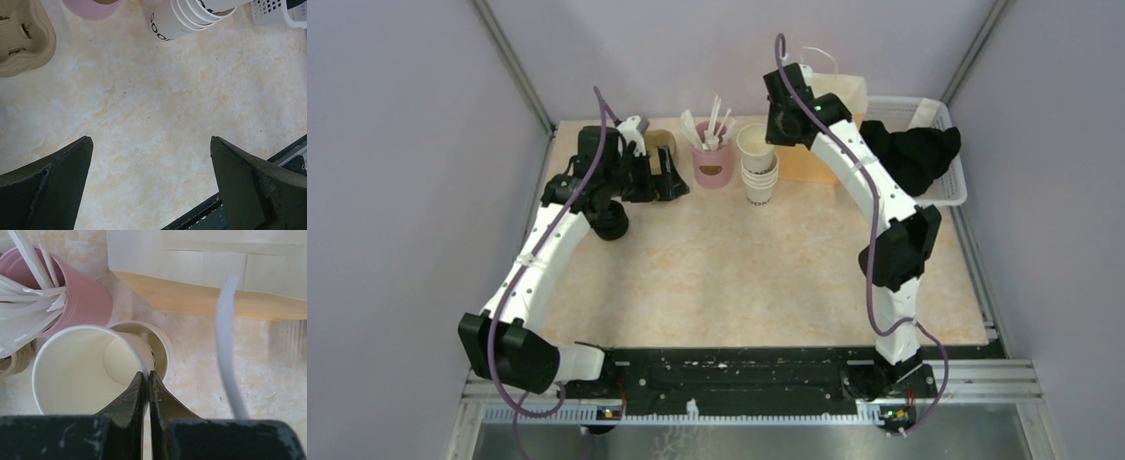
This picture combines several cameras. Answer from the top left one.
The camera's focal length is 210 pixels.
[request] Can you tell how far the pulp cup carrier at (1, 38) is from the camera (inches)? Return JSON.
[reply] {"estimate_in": 11.0}
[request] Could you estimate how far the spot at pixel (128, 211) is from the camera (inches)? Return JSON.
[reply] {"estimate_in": 15.7}
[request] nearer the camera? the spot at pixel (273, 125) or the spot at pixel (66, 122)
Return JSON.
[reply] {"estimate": "spot at pixel (66, 122)"}
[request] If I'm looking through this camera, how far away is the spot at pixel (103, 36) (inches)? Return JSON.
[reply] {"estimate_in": 14.7}
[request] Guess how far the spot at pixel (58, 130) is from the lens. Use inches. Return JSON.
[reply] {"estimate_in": 13.5}
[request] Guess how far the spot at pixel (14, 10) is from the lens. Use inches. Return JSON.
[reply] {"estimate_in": 11.1}
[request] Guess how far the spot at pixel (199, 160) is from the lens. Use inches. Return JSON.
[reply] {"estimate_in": 18.6}
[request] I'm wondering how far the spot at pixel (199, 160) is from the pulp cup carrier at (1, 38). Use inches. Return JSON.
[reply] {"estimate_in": 16.7}
